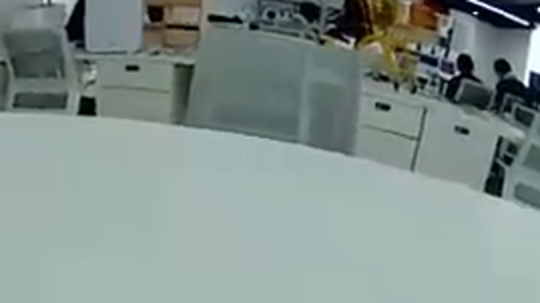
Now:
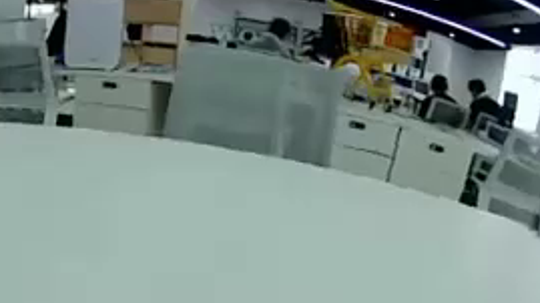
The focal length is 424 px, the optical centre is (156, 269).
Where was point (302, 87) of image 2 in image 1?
[325, 68]
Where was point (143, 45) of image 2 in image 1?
[165, 27]
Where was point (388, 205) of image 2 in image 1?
[410, 193]
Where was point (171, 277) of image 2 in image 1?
[186, 274]
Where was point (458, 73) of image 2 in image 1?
[483, 52]
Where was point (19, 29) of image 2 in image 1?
[37, 15]
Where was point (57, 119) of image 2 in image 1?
[80, 103]
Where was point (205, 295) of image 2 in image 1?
[219, 292]
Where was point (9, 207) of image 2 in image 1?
[25, 202]
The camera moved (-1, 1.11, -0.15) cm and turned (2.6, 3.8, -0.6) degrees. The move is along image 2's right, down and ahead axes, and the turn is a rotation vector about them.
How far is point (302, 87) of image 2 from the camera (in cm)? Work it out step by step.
Same point in image 1: (325, 68)
Lens distortion: too large to triangulate
Estimated depth ~ 100.3 cm
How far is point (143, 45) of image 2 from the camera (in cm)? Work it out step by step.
Same point in image 1: (165, 27)
Lens distortion: too large to triangulate
Estimated depth ~ 250.2 cm
